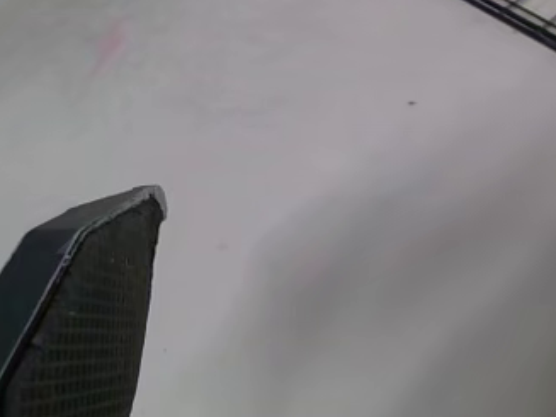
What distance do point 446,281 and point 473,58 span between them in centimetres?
6.5

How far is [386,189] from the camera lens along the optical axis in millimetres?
156

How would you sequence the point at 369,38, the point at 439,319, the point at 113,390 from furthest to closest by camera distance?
the point at 369,38
the point at 439,319
the point at 113,390

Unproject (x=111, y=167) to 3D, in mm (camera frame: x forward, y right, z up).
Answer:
(190, -46, 12)

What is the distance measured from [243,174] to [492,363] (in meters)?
0.08

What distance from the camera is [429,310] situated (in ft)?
0.45

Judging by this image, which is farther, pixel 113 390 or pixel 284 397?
pixel 284 397

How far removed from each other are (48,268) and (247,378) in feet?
0.26

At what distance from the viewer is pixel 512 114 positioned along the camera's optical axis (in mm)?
156

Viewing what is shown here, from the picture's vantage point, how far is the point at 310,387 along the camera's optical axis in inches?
5.38

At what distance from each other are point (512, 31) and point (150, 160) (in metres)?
0.10

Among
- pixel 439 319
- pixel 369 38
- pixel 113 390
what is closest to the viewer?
pixel 113 390

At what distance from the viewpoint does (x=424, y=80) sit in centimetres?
17.1

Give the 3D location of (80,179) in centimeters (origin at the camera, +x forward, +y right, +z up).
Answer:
(19.1, -5.4, 0.8)

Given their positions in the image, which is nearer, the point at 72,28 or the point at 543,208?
the point at 543,208

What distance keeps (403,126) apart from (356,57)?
30 millimetres

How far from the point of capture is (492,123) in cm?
15.7

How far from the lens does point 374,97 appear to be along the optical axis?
0.568ft

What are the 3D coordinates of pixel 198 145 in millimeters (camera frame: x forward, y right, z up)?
(184, -21, 17)

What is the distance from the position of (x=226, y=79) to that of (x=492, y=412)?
11.8 cm

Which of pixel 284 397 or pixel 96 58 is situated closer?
pixel 284 397

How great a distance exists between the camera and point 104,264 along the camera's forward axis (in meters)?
0.08

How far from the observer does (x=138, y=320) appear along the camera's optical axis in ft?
0.30
